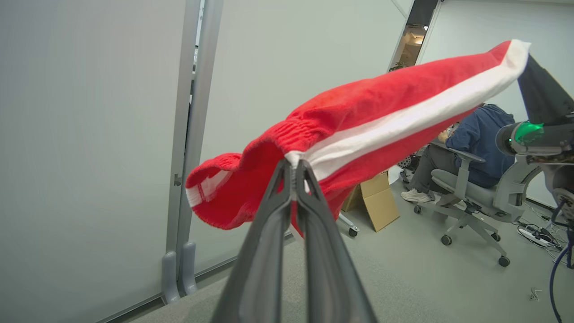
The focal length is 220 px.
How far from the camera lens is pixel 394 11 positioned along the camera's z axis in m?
0.783

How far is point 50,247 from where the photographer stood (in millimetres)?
379

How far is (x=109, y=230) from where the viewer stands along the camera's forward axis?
452 mm

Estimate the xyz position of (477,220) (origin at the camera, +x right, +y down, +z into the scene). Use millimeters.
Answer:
(1328, 463, 1467)

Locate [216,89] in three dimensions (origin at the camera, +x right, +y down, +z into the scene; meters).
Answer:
(-0.151, -0.138, 0.468)

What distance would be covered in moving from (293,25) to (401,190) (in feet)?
6.387

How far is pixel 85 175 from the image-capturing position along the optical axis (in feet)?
1.245

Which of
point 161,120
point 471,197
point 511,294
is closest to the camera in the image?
point 161,120

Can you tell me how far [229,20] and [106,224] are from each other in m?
0.487

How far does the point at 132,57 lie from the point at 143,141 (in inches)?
6.08

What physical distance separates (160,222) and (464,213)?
185.4 centimetres

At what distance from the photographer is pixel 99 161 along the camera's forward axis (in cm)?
38.4

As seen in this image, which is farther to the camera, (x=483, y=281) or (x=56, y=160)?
(x=483, y=281)

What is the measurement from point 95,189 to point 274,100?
44.1 centimetres

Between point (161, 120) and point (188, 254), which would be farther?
point (188, 254)

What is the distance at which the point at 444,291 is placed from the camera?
1.020m

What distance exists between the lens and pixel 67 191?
368mm

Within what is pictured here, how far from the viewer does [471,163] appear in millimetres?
1363

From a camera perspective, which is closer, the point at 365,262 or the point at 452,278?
the point at 365,262

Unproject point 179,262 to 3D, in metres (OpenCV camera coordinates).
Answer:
(-0.314, 0.318, 0.630)

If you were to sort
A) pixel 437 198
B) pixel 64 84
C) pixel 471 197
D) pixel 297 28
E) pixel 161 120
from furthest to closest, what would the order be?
1. pixel 437 198
2. pixel 471 197
3. pixel 297 28
4. pixel 161 120
5. pixel 64 84

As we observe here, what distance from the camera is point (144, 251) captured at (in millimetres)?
531

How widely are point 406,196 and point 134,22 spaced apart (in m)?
2.065
